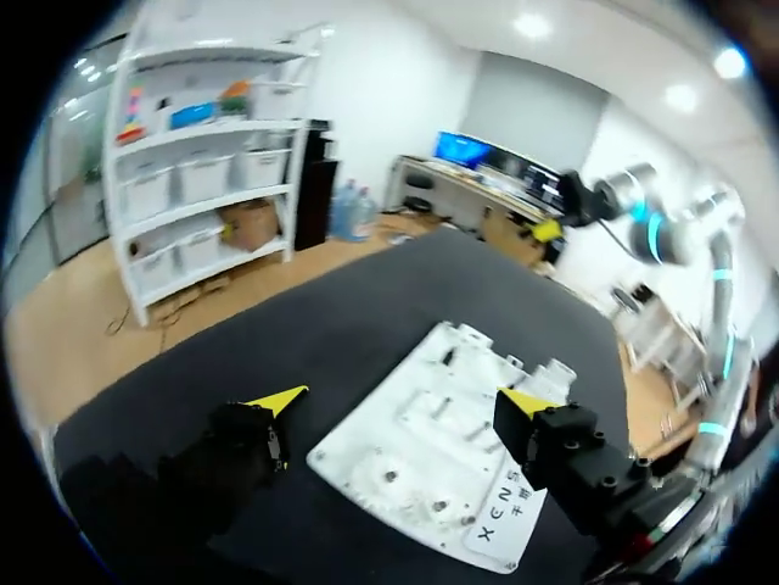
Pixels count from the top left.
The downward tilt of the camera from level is 34°.
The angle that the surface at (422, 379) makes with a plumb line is 89°.
